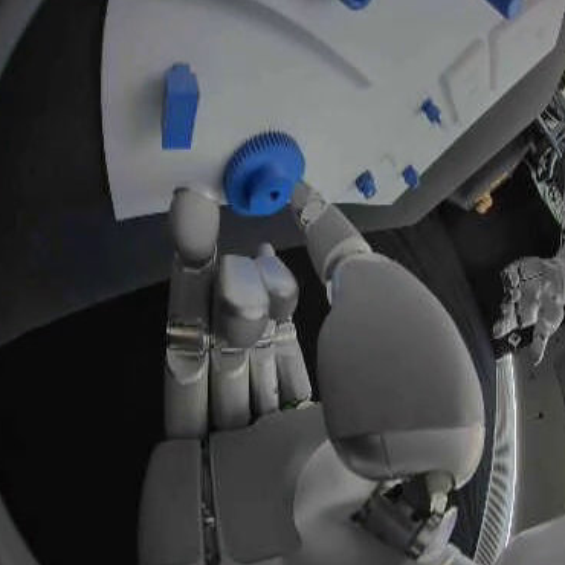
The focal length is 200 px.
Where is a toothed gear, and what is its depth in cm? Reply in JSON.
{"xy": [261, 176], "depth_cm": 11.9}
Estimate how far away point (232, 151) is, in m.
0.112
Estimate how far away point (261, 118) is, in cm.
10.2
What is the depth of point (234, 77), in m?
0.074
